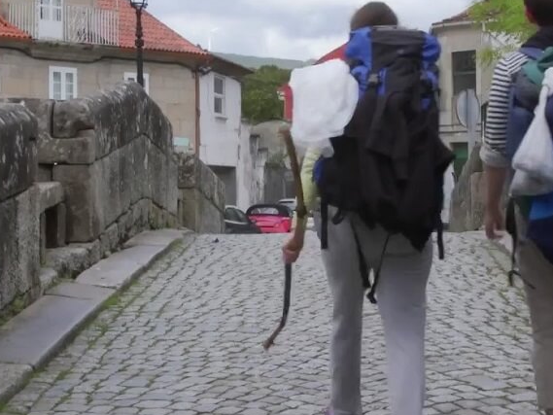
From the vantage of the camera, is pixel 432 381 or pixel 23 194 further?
pixel 23 194

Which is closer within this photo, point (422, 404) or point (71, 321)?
point (422, 404)

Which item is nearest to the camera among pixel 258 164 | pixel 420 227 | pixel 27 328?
pixel 420 227

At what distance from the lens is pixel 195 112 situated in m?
39.2

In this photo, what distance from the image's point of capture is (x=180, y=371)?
20.1 ft

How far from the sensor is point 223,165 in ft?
142

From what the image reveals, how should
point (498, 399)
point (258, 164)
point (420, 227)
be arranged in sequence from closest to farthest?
point (420, 227) → point (498, 399) → point (258, 164)

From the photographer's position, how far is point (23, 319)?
6.93 m

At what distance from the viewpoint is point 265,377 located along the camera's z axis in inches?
234

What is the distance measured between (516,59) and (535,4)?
23 cm

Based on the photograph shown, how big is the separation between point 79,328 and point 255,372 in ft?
4.90

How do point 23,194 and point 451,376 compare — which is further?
point 23,194

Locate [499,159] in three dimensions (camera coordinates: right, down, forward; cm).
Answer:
(80, -17, 440)

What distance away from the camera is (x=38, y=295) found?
300 inches

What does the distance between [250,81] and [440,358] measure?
53.3 m

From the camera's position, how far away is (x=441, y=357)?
6343 mm

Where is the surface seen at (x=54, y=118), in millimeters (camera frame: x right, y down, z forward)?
(-1695, -685, 9240)

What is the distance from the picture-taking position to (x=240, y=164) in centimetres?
4569

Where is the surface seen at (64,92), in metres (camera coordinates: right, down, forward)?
(-6.19, -3.35, 35.34)

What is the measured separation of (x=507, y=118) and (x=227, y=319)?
3591mm

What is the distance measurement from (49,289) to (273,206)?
86.5ft

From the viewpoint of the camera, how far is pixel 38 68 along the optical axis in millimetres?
34797

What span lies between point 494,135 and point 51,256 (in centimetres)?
479
